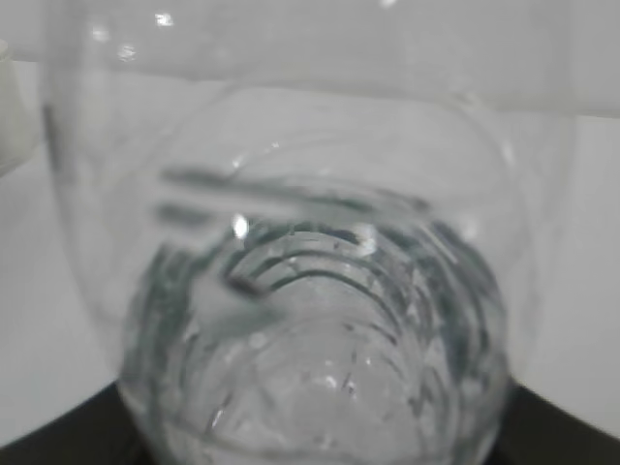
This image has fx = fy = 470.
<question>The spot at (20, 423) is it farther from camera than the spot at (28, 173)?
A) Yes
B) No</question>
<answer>B</answer>
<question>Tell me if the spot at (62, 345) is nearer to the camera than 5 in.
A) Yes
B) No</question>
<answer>B</answer>
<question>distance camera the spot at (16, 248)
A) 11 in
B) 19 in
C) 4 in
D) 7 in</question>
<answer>A</answer>
